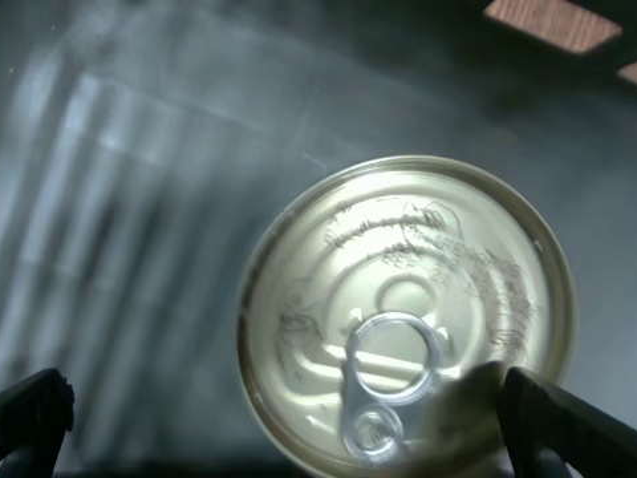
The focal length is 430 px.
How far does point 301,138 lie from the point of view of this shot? around 12.2 cm
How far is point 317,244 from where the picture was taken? around 12.2 cm
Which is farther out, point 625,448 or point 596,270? point 596,270
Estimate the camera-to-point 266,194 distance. around 12.3 cm
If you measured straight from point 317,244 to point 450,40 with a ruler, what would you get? around 6.8 cm
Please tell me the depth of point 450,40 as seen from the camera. around 12.2 cm
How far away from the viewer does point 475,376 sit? around 12.6 cm
